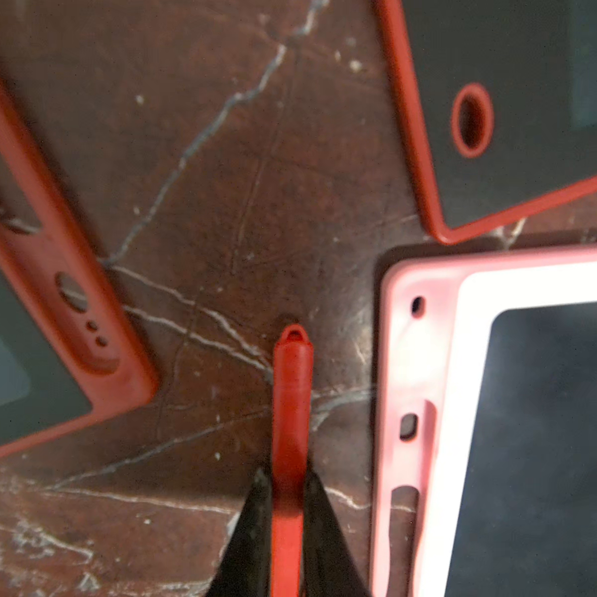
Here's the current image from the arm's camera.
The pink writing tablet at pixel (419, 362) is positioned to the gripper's right.
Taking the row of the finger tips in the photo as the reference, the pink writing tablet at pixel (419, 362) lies above it.
